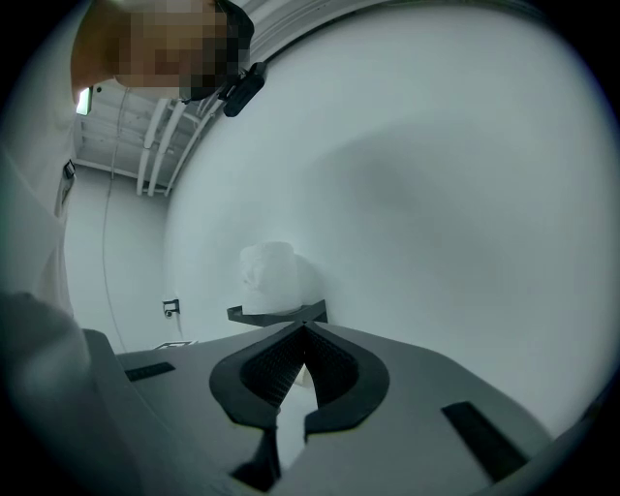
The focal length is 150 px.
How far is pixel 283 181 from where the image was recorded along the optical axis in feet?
1.05

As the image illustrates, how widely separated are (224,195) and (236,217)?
158 mm

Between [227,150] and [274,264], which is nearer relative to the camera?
[274,264]

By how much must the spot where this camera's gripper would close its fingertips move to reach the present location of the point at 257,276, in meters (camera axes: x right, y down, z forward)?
(-0.066, -0.013, 0.092)

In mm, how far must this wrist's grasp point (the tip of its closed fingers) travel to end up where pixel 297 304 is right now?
123

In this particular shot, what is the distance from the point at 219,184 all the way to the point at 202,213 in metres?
0.17

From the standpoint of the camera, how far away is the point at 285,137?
0.34m

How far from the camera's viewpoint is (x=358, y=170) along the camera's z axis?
8.91 inches

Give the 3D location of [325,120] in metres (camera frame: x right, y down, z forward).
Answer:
(0.040, -0.297, 0.275)

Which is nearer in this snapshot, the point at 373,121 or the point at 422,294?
the point at 422,294

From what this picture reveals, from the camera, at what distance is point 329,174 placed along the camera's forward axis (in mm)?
256

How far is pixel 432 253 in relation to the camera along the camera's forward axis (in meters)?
0.16

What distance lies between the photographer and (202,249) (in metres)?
0.54

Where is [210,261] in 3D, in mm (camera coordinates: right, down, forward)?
(-368, 49, 488)

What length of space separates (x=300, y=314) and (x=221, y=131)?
109.8 cm

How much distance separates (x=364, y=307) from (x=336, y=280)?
60 mm

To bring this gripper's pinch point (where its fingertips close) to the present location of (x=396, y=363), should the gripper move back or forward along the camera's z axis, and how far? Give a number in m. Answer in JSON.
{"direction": "back", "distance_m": 0.057}

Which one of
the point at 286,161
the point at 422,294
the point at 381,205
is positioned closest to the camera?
the point at 422,294

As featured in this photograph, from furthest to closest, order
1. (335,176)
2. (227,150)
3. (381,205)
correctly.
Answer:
(227,150), (335,176), (381,205)

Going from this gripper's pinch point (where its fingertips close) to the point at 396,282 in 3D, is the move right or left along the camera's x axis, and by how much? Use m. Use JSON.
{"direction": "right", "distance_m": 0.129}

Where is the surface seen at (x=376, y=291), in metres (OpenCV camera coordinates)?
(0.098, 0.062, 0.195)

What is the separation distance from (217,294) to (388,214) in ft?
1.76

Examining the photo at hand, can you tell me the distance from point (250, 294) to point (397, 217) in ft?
0.79

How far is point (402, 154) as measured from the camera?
0.19 m

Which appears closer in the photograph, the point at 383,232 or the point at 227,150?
the point at 383,232

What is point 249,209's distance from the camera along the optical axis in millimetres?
378

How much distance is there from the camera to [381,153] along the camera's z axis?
0.21m
